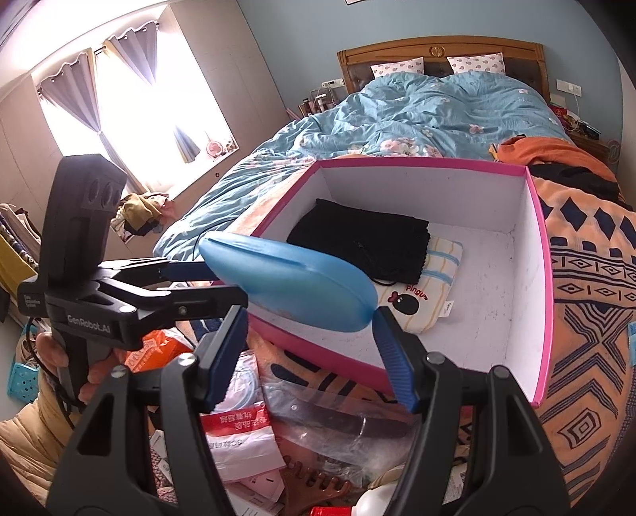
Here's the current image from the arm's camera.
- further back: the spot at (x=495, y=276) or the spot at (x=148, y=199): The spot at (x=148, y=199)
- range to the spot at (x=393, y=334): 3.4 inches
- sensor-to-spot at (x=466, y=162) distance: 8.7 inches
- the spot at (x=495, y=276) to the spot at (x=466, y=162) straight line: 5.3 inches
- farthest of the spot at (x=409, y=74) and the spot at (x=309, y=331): The spot at (x=409, y=74)
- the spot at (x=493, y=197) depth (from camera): 8.8 inches
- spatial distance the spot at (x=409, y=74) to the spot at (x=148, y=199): 90.7 inches
